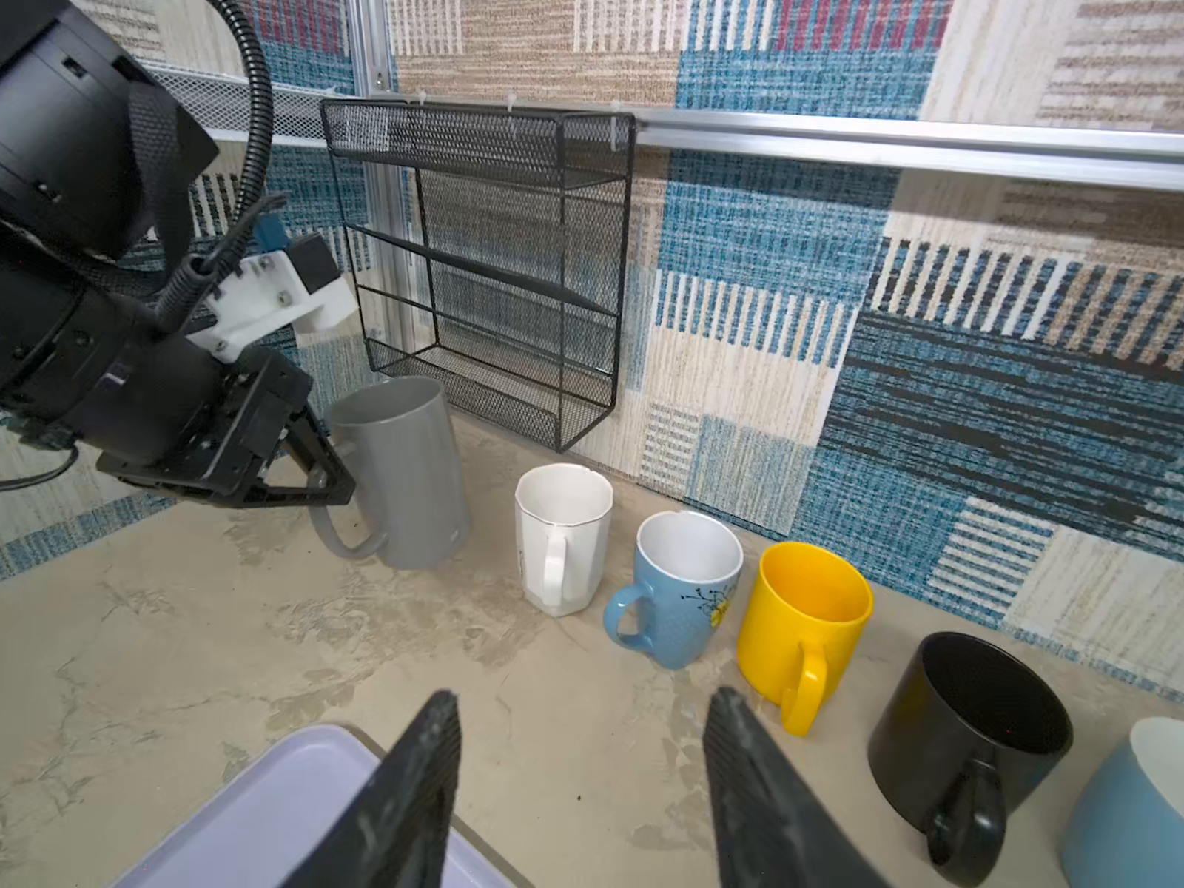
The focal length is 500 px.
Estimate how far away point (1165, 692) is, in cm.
45.1
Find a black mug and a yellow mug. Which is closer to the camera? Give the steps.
Black mug: at (969, 738), depth ≈ 29.0 cm
Yellow mug: at (777, 630), depth ≈ 36.7 cm
Compare the depths: 29.0 < 36.7
Closer to the camera: black mug
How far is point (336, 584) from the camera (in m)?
0.478
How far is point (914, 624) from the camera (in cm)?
48.6
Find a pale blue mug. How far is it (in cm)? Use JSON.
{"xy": [1142, 830], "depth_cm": 26.5}
